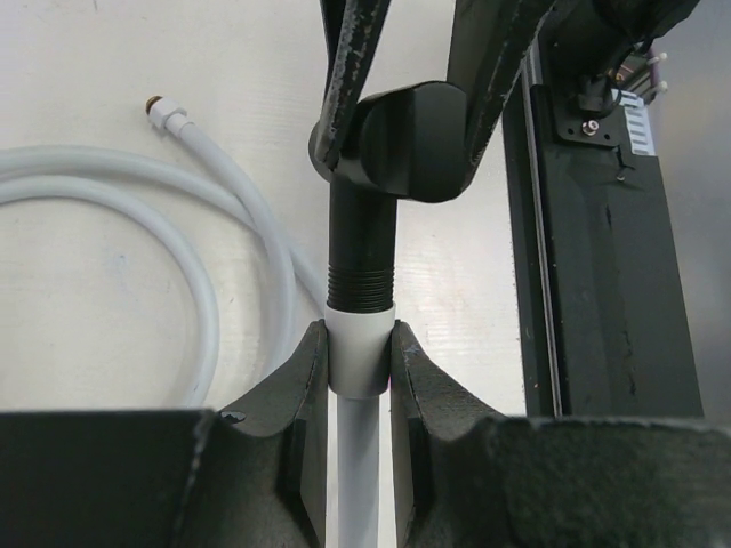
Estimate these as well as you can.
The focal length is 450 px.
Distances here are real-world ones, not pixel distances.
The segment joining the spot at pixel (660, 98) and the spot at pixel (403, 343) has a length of 50.5 cm.
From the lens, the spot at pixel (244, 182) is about 32.2 cm away.
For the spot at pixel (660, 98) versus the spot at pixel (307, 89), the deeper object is the spot at pixel (660, 98).
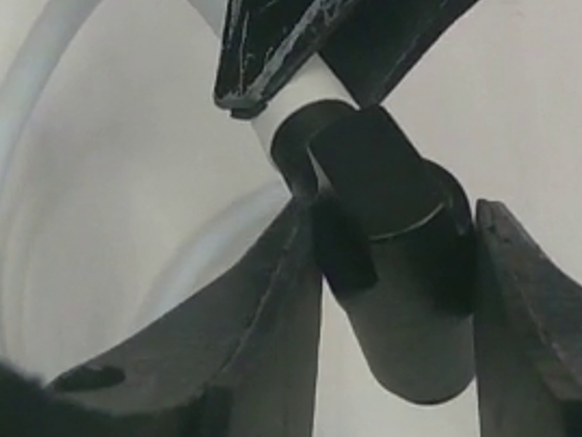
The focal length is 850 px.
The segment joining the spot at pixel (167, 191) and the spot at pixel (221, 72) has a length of 22.8 cm.
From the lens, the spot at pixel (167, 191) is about 40.7 cm away.
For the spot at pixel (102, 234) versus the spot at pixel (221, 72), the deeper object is the spot at pixel (102, 234).
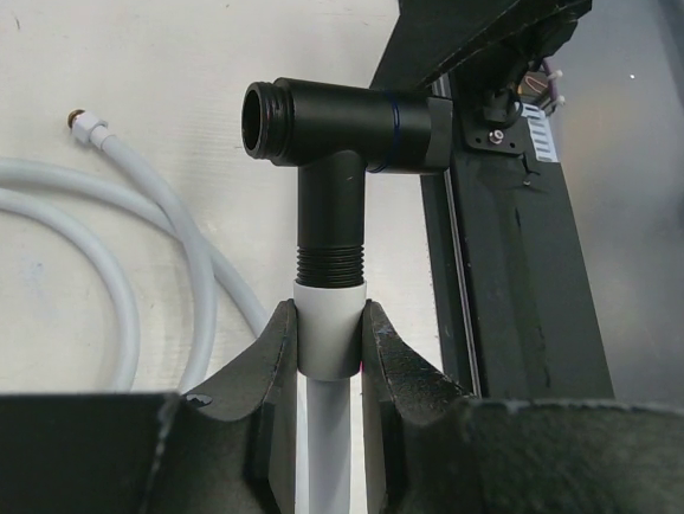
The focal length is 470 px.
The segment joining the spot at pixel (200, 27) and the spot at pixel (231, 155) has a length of 13.7 cm.
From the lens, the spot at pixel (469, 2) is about 17.5 cm away.
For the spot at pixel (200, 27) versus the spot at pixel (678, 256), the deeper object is the spot at pixel (678, 256).
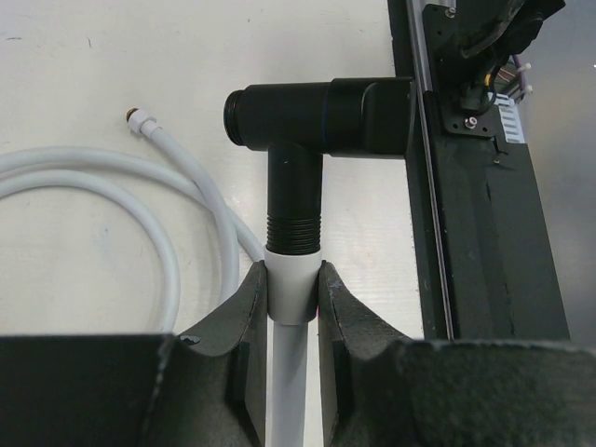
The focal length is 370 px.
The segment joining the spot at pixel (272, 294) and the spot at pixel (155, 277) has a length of 21.9 cm.
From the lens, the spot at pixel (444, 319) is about 36.8 cm away.
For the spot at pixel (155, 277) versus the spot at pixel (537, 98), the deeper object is the spot at pixel (537, 98).
